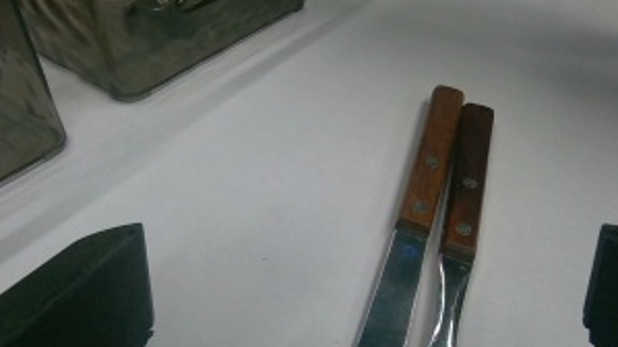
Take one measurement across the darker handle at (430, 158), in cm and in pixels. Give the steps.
True span ≈ 1.4 cm
Edge pixels: (417, 155), (449, 164)
Apparent span = √((449 − 417)² + (164 − 155)²) = 33 px
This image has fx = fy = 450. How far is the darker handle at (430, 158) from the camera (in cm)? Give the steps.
Depth = focal length × true span ÷ apparent span = 450 × 1.4 ÷ 33 = 19.1 cm
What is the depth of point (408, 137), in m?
0.220
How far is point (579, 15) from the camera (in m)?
0.345
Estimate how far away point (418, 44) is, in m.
0.283
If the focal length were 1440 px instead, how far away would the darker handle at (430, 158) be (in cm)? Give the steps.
Depth = focal length × true span ÷ apparent span = 1440 × 1.4 ÷ 33 = 61.1 cm
